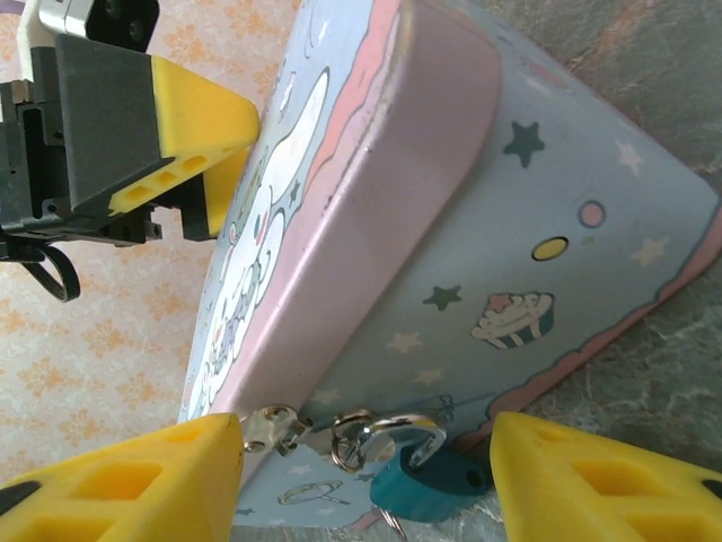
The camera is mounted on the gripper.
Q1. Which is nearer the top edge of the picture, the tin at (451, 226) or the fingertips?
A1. The tin at (451, 226) is closer to the top edge than the fingertips.

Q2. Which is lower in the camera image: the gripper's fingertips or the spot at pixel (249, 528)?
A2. The spot at pixel (249, 528) is lower in the camera image.

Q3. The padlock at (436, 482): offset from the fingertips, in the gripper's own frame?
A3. Move 0.7 inches to the right, 1.0 inches down and 0.3 inches forward.

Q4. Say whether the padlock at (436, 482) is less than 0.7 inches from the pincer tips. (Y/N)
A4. N.

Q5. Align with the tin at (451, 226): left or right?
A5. My answer: right.

